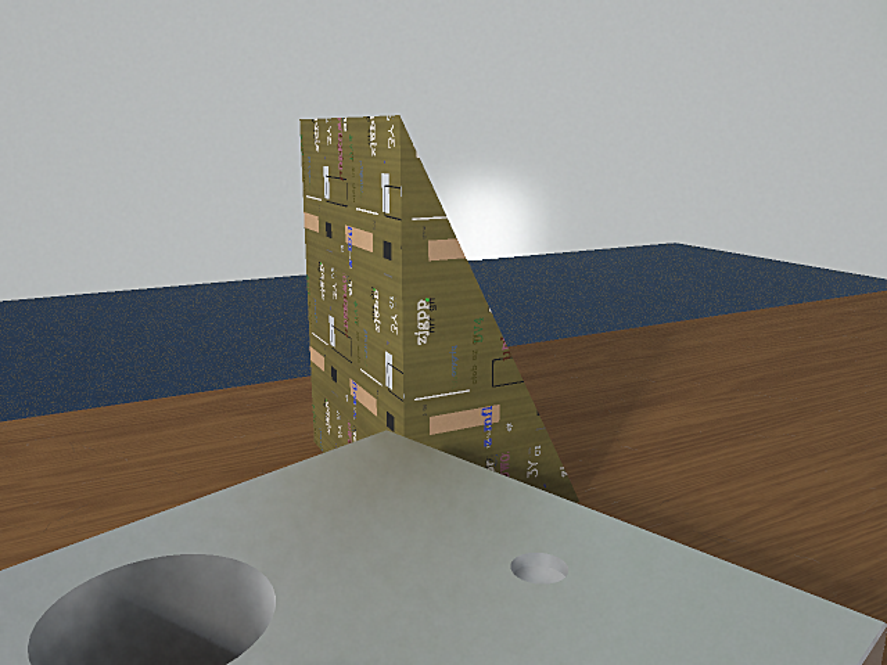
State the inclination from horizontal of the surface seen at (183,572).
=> Roughly 90°
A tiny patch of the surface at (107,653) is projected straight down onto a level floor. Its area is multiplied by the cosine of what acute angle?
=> Roughly 90°
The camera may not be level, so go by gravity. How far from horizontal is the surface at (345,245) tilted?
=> Roughly 90°
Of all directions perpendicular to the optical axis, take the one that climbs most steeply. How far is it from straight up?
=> Roughly 15°
